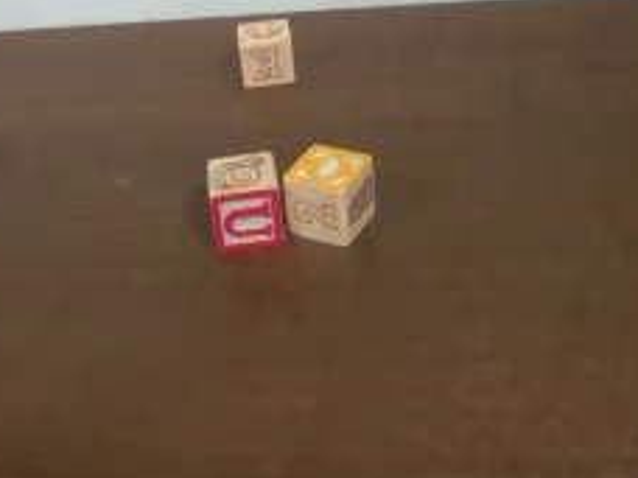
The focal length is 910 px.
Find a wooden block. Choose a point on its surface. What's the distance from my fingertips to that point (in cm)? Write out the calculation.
Where the fingertips would meet: pixel (261, 453), depth ≈ 9.5 cm
Wooden block: pixel (331, 180), depth ≈ 39.1 cm
Forward = object depth - fingertip depth = 39.1 - 9.5 = 29.6 cm
Right of the fingertips ≈ 2.9 cm
Down from the fingertips ≈ -0.9 cm
Straight-line distance = sqrt(forward^2 + right^2 + down^2) = sqrt(29.6^2 + 2.9^2 + (-0.9)^2) = 29.8 cm
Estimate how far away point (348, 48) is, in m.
0.57
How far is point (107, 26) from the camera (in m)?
0.64
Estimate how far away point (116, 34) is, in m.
0.63
